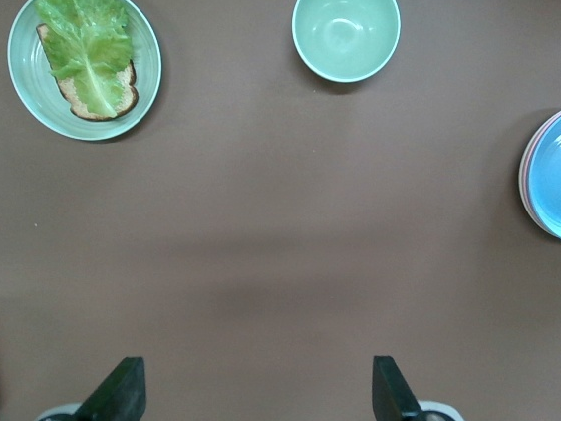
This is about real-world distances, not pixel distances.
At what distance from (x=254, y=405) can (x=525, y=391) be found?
1.430 ft

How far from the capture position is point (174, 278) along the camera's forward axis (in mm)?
574

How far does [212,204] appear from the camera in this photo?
55.9cm

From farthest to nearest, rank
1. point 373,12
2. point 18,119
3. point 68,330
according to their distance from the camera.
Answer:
1. point 68,330
2. point 18,119
3. point 373,12

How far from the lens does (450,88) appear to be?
1.775 ft

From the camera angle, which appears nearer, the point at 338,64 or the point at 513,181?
the point at 338,64

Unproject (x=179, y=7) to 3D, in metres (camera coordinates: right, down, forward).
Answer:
(-0.136, -0.273, 0.525)

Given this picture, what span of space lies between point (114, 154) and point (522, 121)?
585 mm

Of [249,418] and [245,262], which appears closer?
[245,262]

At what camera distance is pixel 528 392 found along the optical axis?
0.606 m

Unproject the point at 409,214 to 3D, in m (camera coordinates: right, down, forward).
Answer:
(0.189, 0.007, 0.565)

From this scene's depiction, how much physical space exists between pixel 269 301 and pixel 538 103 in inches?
19.01

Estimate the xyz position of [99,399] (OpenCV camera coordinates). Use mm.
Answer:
(-56, 58, 117)

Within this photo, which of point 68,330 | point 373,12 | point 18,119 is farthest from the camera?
point 68,330

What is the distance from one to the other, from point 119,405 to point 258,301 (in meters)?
0.460

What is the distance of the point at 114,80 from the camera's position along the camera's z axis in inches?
20.14

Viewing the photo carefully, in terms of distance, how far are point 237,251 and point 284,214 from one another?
88mm

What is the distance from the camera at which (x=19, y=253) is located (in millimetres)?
569

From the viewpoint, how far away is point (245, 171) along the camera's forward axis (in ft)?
1.816

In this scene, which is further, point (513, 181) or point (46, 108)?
point (513, 181)

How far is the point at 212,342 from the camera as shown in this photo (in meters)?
0.589

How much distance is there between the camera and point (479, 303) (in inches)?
23.02
